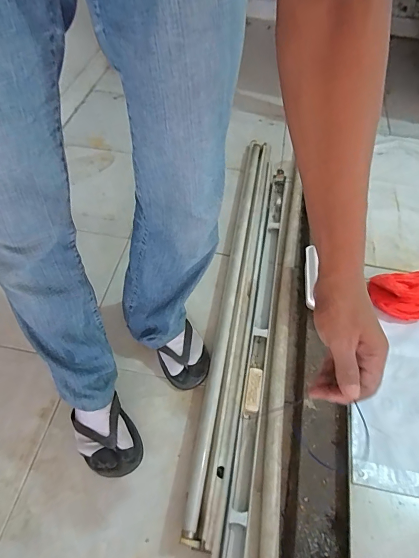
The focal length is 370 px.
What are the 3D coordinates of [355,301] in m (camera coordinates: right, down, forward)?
(0.141, 0.026, 0.363)

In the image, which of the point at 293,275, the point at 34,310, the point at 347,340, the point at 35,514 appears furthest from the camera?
the point at 293,275

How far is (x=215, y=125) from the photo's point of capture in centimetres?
45.8

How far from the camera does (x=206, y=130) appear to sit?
45.7 centimetres

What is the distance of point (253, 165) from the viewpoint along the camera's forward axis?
4.198 ft

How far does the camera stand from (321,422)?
731 mm

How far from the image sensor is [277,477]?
65.0 centimetres

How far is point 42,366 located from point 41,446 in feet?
0.608

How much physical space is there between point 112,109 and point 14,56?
134.6cm

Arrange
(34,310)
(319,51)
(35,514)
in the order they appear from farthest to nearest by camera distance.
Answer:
(35,514) > (34,310) > (319,51)

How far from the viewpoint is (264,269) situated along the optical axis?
1028 mm

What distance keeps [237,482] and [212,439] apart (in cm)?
9.0

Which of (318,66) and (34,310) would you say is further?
(34,310)

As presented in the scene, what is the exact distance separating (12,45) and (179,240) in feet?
0.944

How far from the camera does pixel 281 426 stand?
72.1cm

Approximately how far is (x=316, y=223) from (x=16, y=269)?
377 mm

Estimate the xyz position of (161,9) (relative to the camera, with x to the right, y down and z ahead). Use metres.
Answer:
(-0.046, -0.248, 0.389)

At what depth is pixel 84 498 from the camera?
0.644 meters

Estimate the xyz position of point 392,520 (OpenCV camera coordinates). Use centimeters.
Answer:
(34.2, 45.5, 64.7)

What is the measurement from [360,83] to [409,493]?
71.5cm

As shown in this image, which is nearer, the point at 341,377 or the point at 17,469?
the point at 341,377

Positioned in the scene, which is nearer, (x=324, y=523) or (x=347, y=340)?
(x=347, y=340)

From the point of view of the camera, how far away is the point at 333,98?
0.333m
